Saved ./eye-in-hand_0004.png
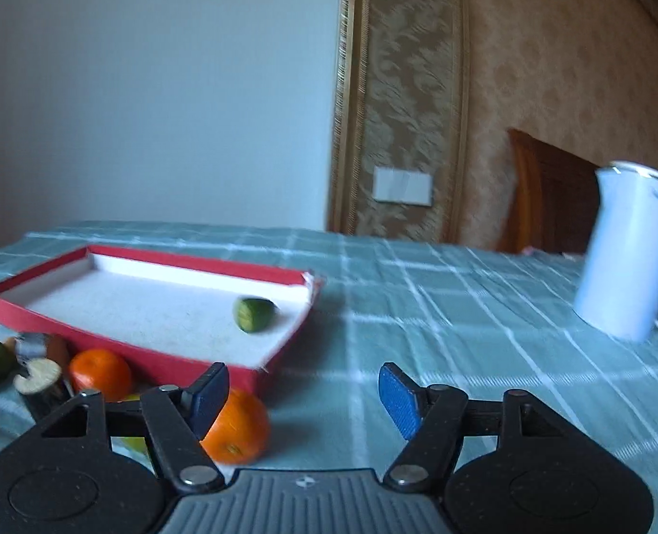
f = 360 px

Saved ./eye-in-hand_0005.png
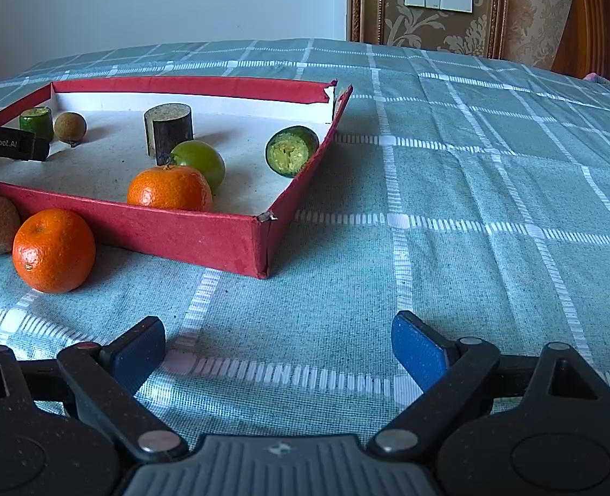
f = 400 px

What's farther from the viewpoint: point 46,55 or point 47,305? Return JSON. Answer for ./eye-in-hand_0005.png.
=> {"result": "point 46,55"}
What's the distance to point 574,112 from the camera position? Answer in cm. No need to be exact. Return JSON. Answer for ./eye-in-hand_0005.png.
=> {"result_cm": 41}
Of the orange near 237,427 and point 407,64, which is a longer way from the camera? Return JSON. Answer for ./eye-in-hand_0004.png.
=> {"result": "point 407,64"}
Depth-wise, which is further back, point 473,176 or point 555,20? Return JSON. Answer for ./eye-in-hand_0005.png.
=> {"result": "point 555,20"}
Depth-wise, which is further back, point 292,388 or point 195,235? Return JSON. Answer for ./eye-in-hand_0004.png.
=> {"result": "point 195,235"}
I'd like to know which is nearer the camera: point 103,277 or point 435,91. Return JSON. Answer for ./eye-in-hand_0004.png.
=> {"result": "point 103,277"}
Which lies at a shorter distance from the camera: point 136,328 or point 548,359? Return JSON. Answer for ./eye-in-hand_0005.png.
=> {"result": "point 548,359"}
